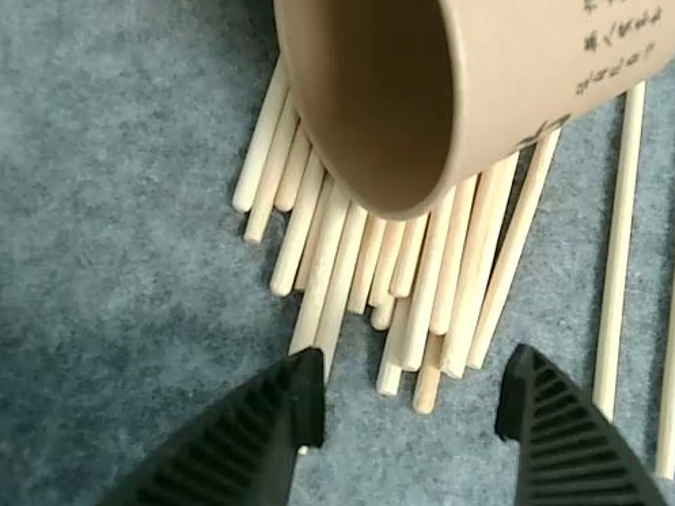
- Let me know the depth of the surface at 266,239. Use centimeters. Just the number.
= 17.1
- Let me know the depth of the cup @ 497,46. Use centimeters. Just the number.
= 11.4
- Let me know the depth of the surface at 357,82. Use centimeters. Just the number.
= 17.4
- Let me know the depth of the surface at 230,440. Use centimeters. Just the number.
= 10.0
